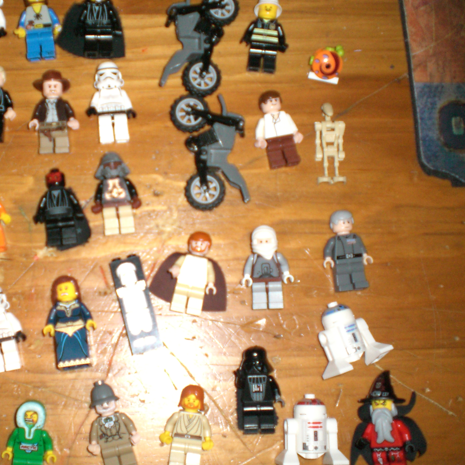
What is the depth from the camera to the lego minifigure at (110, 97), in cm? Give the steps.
Edge pixels: (100, 64), (127, 141)
Real size across the view ≈ 4.4 cm
Size in the image = √((127 − 100)² + (141 − 64)²) = 82 px
Focal length ≈ 740 px
Depth = focal length × real size ÷ size in the image = 740 × 4.4 ÷ 82 = 39.7 cm
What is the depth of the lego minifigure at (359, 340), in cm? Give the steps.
Edge pixels: (335, 301), (335, 376)
Real size across the view ≈ 3.8 cm
Size in the image = 376 − 301 = 75 px
Depth = focal length × real size ÷ size in the image = 740 × 3.8 ÷ 75 = 37.5 cm
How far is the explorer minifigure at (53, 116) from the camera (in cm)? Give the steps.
Edge pixels: (54, 69), (53, 152)
Real size across the view ≈ 4.5 cm
Size in the image = √((54 − 53)² + (152 − 69)²) = 83 px
Depth = focal length × real size ÷ size in the image = 740 × 4.5 ÷ 83 = 40.1 cm
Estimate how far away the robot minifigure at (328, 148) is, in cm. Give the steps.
Edge pixels: (329, 103), (331, 183)
Real size across the view ≈ 4.3 cm
Size in the image = √((331 − 329)² + (183 − 103)²) = 80 px
Depth = focal length × real size ÷ size in the image = 740 × 4.3 ÷ 80 = 39.8 cm
